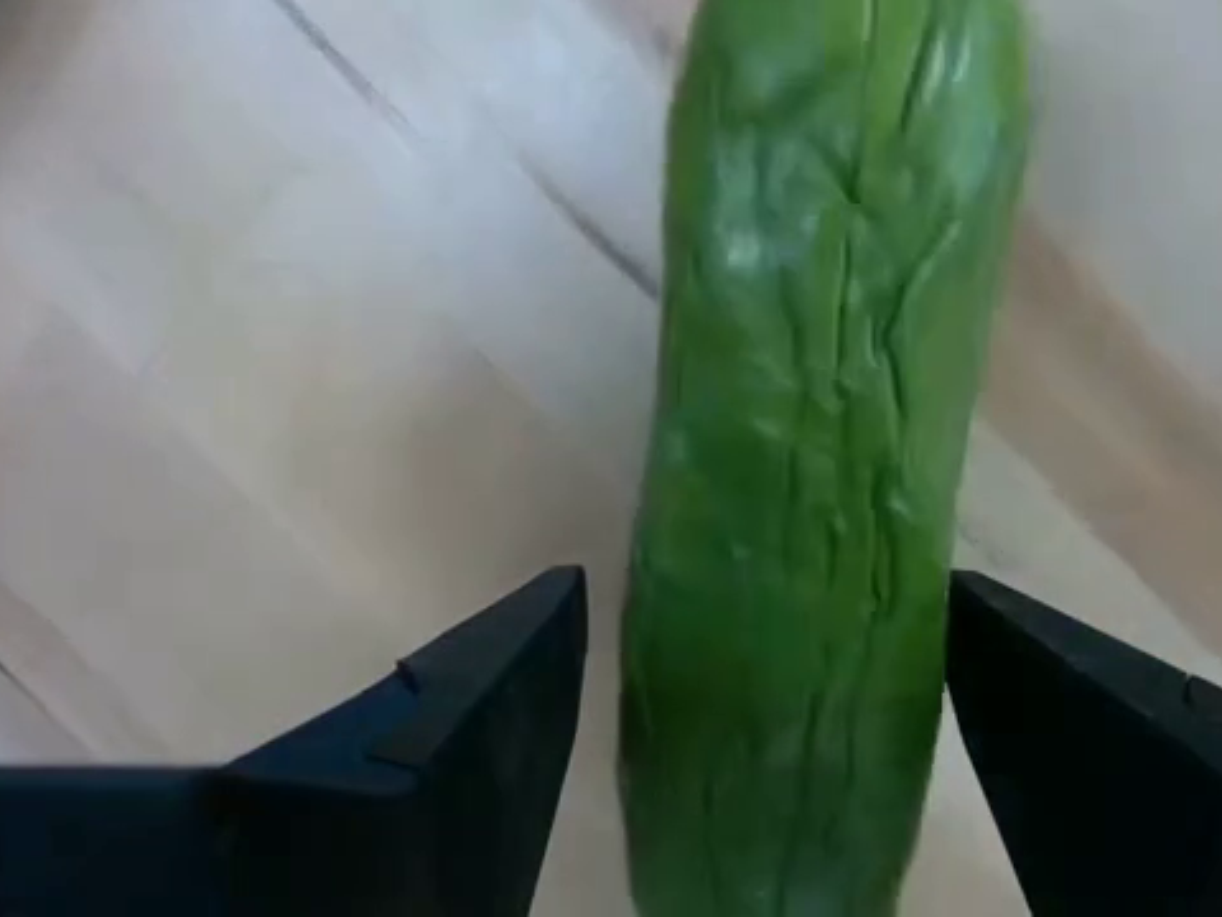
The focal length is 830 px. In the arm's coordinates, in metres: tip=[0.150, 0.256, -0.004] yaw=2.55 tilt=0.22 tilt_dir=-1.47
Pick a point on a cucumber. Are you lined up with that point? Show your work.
Cucumber: at (826, 459)
Going straight down, the gripper lands at: (779, 610)
Offset right in the image: about 0.005 m
Offset up in the image: about 0.024 m
Image right, in the arm's axes = (cos(yaw), sin(yaw)) = (cos(2.55), sin(2.55)) = (-0.830, 0.558)
Image up, in the arm's axes = (-sin(yaw), cos(yaw)) = (-0.558, -0.830)
Move = offset right * image right + offset up * image up = 0.005 * (-0.830, 0.558) + 0.024 * (-0.558, -0.830) = (-0.018, -0.017) m
Target = tip + move = (0.150, 0.256) + (-0.018, -0.017) = (0.132, 0.239) m
Distance to move = sqrt((-0.018)^2 + (-0.017)^2) = 0.025 m
Lined up (within 0.02 m)? 0.025 >= 0.02, so no
